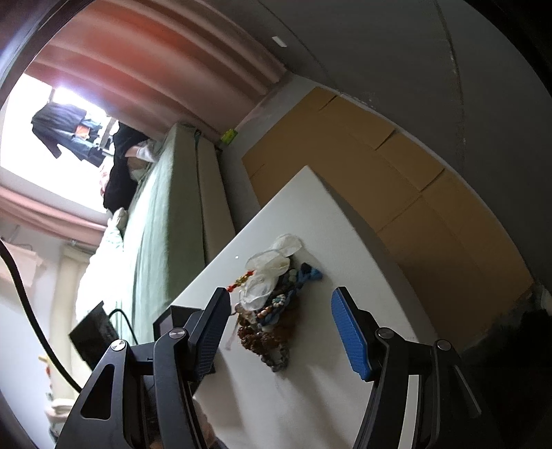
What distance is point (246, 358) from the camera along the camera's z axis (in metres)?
0.242

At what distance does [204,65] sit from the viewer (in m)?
0.968

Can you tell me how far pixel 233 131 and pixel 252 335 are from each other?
157.1cm

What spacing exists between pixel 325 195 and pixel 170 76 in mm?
1440

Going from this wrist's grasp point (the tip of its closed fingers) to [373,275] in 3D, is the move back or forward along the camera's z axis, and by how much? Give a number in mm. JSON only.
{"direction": "forward", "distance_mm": 41}

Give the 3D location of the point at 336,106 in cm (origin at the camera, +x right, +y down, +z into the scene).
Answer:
(27.8, -63.9, 87.0)

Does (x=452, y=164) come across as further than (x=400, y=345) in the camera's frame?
Yes

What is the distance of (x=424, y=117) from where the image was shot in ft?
1.399

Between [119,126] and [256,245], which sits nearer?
[256,245]

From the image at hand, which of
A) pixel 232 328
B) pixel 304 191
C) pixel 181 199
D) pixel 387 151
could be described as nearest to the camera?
pixel 304 191

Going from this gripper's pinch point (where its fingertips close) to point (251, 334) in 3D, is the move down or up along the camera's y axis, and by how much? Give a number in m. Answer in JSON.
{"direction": "down", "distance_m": 0.072}

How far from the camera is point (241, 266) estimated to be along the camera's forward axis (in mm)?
295

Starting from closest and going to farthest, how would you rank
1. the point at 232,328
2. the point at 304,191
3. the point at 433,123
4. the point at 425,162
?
the point at 304,191 → the point at 232,328 → the point at 433,123 → the point at 425,162

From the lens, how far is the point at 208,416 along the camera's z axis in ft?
0.820

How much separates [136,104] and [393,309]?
5.552 ft

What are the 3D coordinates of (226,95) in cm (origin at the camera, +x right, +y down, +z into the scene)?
(-36.2, -98.6, 119.8)

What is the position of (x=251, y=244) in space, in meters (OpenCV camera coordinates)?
(-0.038, 0.008, 0.292)

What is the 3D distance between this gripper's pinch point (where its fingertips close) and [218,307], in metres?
0.042

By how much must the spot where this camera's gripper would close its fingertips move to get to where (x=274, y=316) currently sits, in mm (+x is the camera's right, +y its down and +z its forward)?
(-5, 37, 64)

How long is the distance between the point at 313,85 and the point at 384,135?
0.695 metres

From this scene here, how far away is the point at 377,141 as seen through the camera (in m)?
0.681

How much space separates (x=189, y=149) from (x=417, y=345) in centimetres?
131.4

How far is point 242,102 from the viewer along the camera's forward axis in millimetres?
1286

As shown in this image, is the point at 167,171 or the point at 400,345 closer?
the point at 400,345

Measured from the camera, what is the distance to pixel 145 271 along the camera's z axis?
644 mm

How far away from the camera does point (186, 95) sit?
110.4 centimetres

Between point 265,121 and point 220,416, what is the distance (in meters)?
1.455
